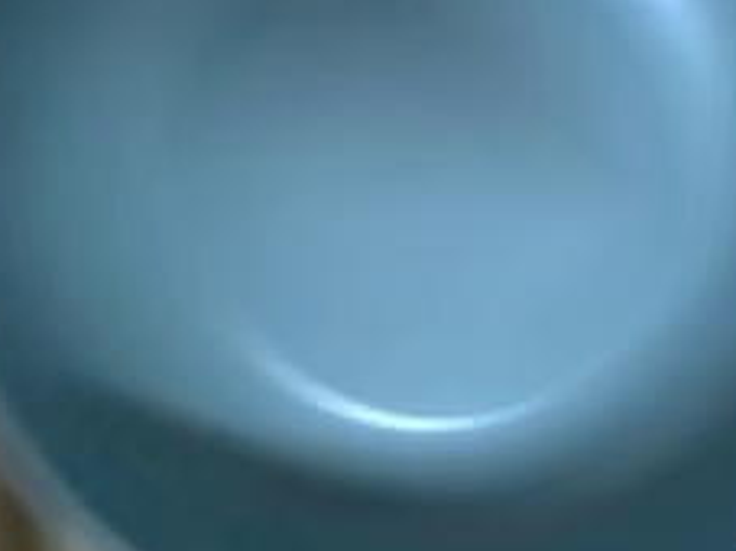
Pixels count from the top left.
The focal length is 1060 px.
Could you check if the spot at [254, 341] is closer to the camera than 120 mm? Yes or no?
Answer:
no
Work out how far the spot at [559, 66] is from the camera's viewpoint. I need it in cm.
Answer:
25.9
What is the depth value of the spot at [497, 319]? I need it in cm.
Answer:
25.6
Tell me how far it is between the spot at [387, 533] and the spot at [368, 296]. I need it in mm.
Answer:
54
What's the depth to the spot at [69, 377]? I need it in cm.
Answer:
21.7
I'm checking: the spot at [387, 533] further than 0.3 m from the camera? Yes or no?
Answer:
no
